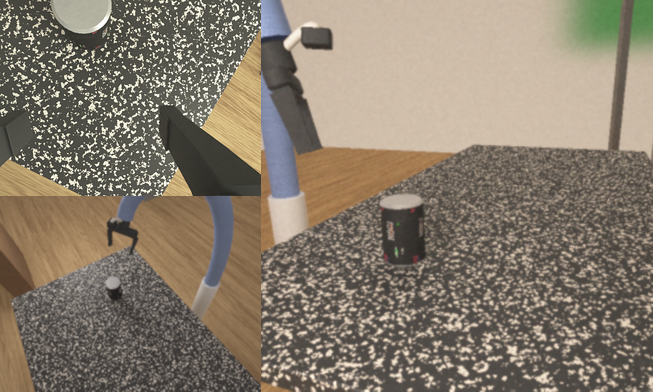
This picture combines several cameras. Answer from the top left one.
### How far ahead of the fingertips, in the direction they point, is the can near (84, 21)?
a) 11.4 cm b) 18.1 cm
a

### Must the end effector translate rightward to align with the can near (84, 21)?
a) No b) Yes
a

